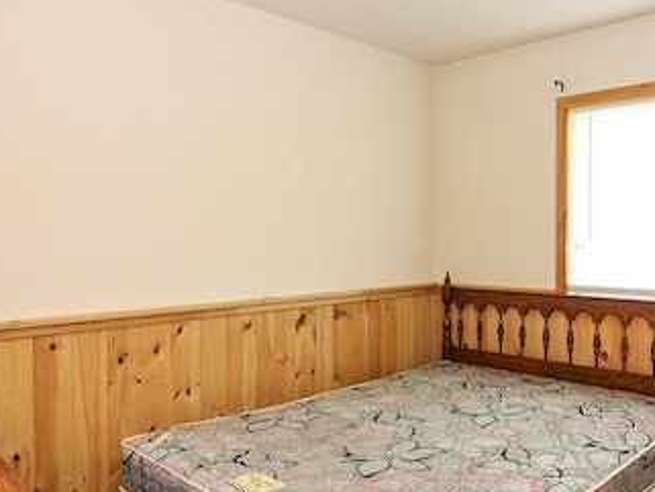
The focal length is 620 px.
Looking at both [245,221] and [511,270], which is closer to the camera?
[245,221]

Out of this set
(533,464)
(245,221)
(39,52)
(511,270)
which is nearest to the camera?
(533,464)

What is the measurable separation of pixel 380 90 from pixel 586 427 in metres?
2.27

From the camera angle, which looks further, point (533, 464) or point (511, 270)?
point (511, 270)

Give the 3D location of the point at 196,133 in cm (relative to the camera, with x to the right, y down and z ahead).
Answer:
(-57, -51, 296)

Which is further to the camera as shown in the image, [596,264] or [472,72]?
[472,72]

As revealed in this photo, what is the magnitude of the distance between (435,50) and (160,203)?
6.33 ft

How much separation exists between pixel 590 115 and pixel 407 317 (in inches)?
64.1

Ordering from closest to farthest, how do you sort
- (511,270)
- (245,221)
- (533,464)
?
(533,464)
(245,221)
(511,270)

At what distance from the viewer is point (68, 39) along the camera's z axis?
2.62 metres

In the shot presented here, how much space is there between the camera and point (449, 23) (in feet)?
10.7

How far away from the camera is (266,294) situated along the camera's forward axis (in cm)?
322

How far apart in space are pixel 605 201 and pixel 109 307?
8.24ft

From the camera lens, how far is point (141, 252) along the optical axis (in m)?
2.80

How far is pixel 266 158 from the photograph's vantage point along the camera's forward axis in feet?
10.5

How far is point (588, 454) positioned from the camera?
88.1 inches

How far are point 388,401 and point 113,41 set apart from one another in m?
2.00

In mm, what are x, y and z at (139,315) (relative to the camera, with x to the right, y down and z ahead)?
(-774, 297, 2761)

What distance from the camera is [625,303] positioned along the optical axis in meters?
3.09

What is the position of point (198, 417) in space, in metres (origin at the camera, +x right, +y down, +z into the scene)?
(-0.58, 0.80, 2.97)

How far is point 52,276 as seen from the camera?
2.58m

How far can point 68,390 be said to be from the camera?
260 cm

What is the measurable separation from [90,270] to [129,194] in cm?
35
